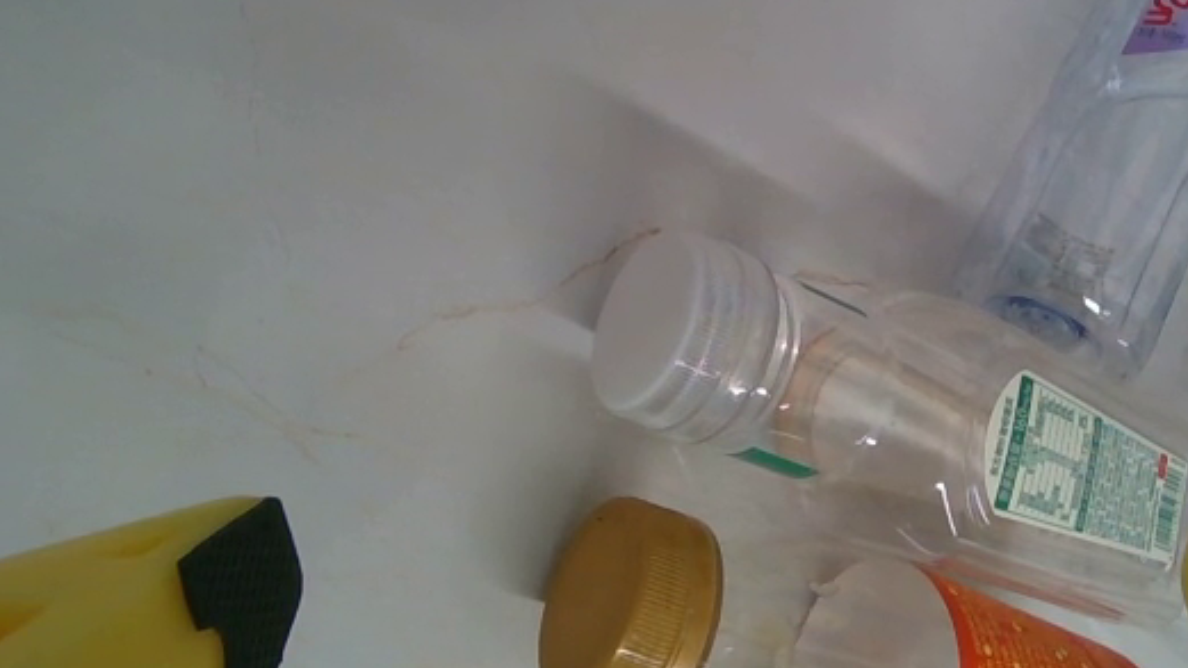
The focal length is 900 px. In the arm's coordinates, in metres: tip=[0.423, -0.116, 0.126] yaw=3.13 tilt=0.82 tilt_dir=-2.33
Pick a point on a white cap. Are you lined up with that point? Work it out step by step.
White cap: at (692, 338)
Where the gripper would land if lowered vertically: (430, 434)
Gap right in the image ~ 0.033 m
Gap up in the image ~ 0.018 m
Image right, in the arm's axes = (cos(yaw), sin(yaw)) = (cos(3.13), sin(3.13)) = (-1.000, 0.012)
Image up, in the arm's axes = (-sin(yaw), cos(yaw)) = (-0.012, -1.000)
Move = gap right * image right + gap up * image up = 0.033 * (-1.000, 0.012) + 0.018 * (-0.012, -1.000) = (-0.033, -0.018) m
New position = tip + move = (0.423, -0.116) + (-0.033, -0.018) = (0.390, -0.134) m
Length of the move = sqrt((-0.033)**2 + (-0.018)**2) = 0.038 m
Lined up (within 0.02 m)? 0.038 >= 0.02, so no
